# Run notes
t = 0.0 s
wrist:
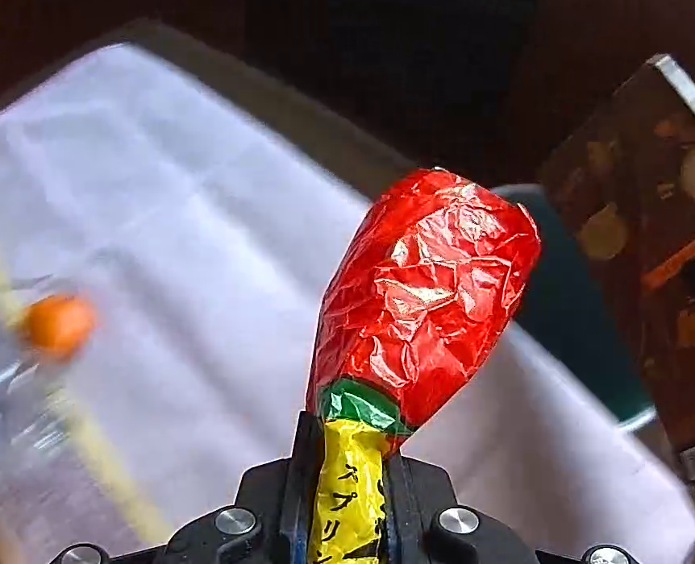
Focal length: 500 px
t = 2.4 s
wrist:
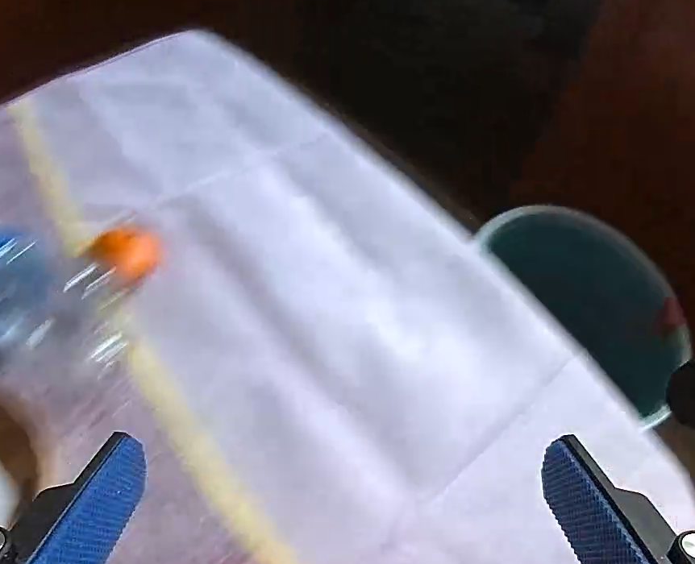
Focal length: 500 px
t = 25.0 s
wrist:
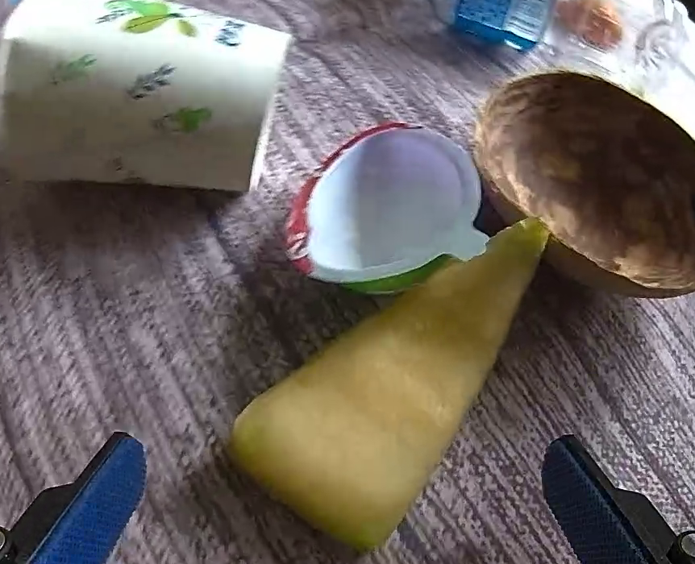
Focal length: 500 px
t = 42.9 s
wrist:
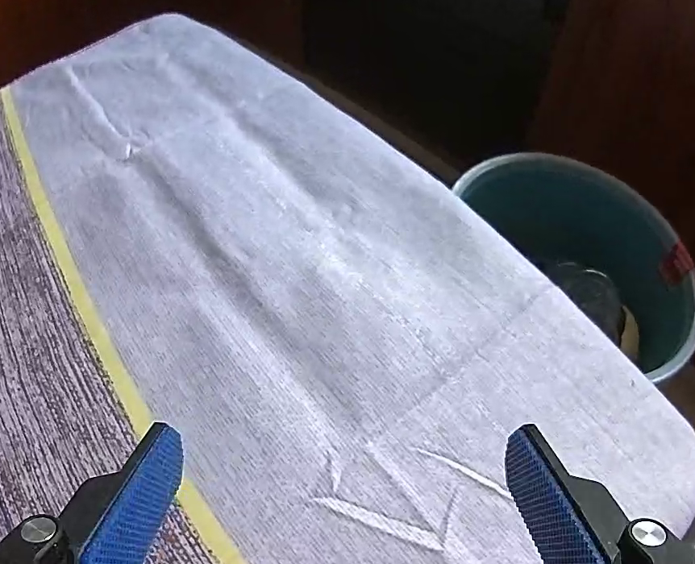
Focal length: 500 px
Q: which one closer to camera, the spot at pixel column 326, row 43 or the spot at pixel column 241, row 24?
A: the spot at pixel column 326, row 43
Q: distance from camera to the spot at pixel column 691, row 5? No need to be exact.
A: 425 millimeters
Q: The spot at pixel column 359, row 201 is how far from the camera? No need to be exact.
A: 296 millimeters
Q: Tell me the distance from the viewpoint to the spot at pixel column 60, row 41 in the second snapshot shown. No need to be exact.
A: 1072 millimeters
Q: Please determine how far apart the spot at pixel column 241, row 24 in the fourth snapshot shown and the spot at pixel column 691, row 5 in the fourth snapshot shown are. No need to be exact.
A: 1165 millimeters
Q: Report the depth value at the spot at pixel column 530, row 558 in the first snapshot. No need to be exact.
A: 63 millimeters
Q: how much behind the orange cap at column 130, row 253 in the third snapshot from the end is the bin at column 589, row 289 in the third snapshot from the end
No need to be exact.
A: 216 millimeters
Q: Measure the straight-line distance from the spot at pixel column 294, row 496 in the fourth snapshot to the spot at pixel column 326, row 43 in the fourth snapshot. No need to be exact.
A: 1061 millimeters
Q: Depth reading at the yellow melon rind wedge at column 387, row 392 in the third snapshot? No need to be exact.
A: 120 millimeters
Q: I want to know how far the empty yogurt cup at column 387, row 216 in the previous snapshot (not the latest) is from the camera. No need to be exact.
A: 135 millimeters
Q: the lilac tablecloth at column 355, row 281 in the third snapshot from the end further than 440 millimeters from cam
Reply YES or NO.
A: NO
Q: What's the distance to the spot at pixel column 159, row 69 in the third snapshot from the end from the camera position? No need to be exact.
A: 431 millimeters
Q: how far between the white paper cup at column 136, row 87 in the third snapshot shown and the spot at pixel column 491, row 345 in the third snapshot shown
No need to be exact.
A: 120 millimeters
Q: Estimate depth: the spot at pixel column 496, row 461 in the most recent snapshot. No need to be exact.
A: 203 millimeters
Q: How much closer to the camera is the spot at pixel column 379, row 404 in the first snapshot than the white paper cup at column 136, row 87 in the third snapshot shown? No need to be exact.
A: 23 millimeters
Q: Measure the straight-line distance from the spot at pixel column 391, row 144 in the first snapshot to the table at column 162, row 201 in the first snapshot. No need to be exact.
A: 722 millimeters
